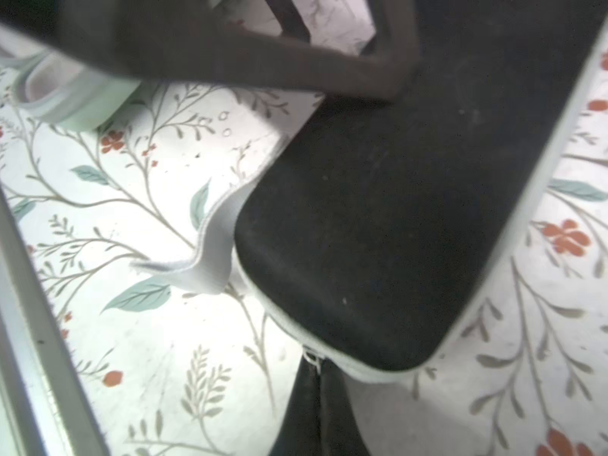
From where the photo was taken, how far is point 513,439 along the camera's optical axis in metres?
0.083

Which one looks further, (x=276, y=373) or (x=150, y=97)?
(x=150, y=97)

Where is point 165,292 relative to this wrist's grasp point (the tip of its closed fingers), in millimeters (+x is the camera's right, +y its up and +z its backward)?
(-70, 21, -27)

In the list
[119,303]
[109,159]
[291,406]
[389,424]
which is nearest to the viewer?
[291,406]

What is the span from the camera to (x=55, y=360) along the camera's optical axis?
0.403 feet

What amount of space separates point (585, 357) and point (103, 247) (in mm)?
212

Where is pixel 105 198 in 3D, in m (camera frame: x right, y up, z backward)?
(-0.109, 0.015, -0.147)

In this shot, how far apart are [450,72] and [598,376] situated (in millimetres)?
113

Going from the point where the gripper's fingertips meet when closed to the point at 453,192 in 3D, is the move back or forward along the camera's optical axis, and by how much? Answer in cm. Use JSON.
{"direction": "back", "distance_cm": 1.7}

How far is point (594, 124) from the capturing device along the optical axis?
109 mm

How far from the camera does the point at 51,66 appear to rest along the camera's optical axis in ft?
0.550

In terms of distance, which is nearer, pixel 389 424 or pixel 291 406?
pixel 291 406

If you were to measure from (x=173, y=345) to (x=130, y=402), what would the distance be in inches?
1.00

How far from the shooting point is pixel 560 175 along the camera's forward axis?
0.105 meters

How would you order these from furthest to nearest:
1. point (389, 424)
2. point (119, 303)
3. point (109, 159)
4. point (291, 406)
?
point (109, 159) → point (119, 303) → point (389, 424) → point (291, 406)

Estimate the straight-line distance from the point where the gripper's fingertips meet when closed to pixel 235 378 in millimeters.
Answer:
36

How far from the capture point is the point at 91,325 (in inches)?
4.92

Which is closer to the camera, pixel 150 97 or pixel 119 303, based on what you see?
pixel 119 303

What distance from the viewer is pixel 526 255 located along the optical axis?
3.88 inches

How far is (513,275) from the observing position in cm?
9.7

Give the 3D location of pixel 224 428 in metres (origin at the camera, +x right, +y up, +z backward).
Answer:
(-0.030, -0.072, -0.101)

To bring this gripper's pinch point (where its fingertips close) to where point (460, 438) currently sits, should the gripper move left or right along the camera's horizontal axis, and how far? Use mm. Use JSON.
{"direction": "right", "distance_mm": 48}

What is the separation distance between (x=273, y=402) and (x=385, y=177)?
89 millimetres

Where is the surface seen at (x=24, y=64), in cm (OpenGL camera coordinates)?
(-18.3, 10.0, -17.6)

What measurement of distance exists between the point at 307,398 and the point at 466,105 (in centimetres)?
10.2

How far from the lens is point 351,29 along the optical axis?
0.154m

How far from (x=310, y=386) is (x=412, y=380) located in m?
0.043
